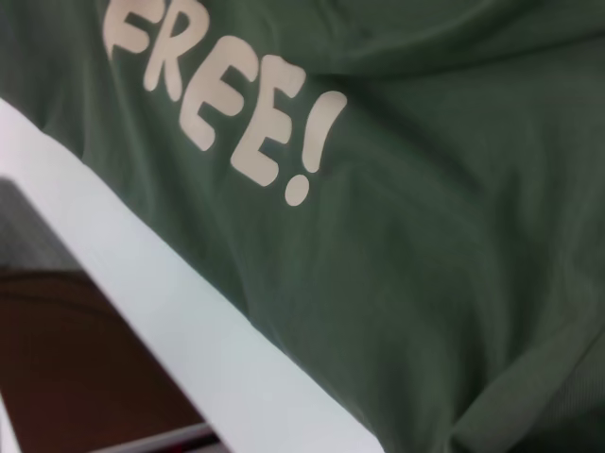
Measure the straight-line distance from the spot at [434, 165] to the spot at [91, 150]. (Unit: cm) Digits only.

21.6

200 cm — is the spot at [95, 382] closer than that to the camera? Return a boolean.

true

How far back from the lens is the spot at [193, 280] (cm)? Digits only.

29.3

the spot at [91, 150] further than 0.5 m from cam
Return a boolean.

false

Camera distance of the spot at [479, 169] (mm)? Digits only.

200

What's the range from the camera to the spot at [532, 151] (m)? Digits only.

0.188

